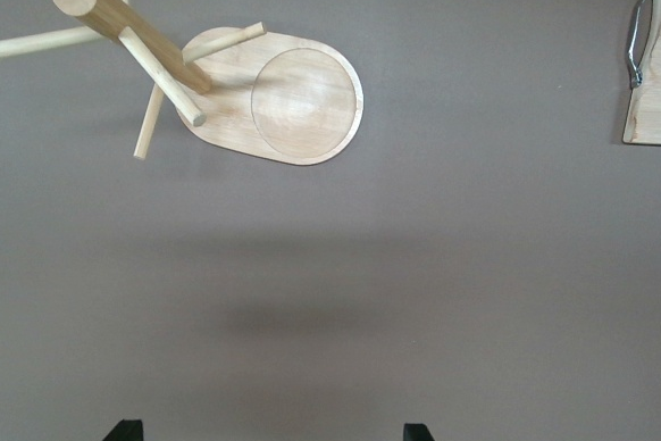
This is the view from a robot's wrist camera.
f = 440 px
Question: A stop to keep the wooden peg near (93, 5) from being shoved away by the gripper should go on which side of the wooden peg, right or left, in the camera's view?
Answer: left

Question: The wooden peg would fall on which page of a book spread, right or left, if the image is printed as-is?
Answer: left

